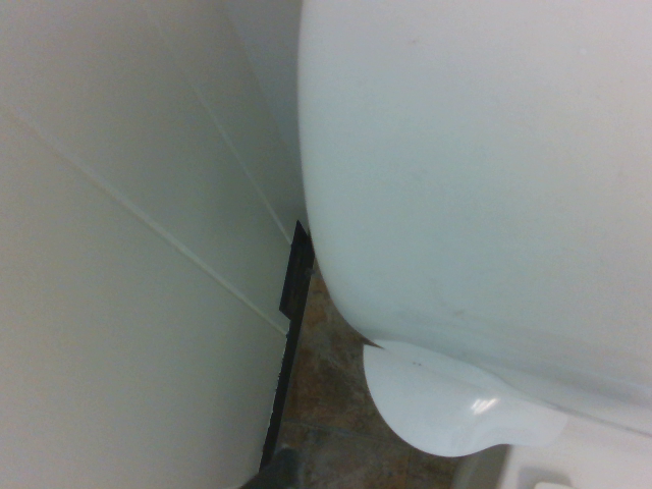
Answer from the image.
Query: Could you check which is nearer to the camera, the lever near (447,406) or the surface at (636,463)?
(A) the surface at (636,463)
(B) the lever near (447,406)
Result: B
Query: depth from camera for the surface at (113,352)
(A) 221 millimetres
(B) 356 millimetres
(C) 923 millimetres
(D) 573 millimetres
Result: B
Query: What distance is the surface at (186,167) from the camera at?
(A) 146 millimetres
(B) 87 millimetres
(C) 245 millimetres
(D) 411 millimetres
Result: D
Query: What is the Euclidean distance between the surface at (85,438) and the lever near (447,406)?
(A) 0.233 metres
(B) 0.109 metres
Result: A
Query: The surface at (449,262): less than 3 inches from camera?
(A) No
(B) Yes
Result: A
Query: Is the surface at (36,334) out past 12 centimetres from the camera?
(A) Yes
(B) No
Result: A
